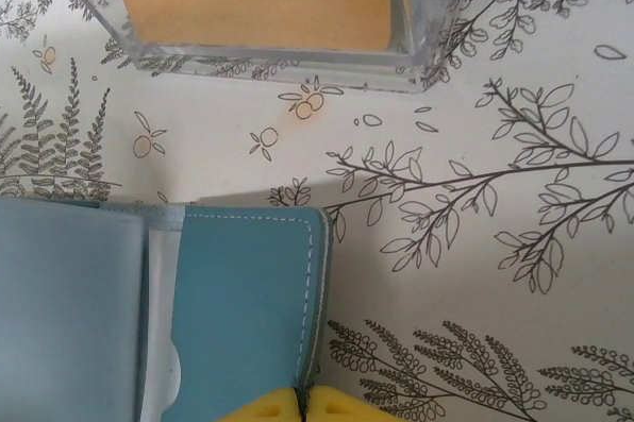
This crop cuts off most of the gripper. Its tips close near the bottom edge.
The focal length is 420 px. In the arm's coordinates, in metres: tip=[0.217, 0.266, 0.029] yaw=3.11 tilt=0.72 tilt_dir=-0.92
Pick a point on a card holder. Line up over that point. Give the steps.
Card holder: pixel (240, 316)
Spot straight below the gripper: (332, 394)
Error right in the picture ~ -0.020 m
Error up in the picture ~ 0.021 m
Picture right, in the arm's axes = (cos(yaw), sin(yaw)) = (cos(3.11), sin(3.11)) = (-1.000, 0.032)
Picture up, in the arm's axes = (-sin(yaw), cos(yaw)) = (-0.032, -1.000)
Move = error right * picture right + error up * picture up = -0.020 * (-1.000, 0.032) + 0.021 * (-0.032, -1.000) = (0.019, -0.022) m
New position = tip + move = (0.217, 0.266) + (0.019, -0.022) = (0.236, 0.244) m
Distance to move = sqrt(0.019**2 + (-0.022)**2) = 0.029 m
Lined up before the move (within 0.02 m)? 0.029 >= 0.02, so no
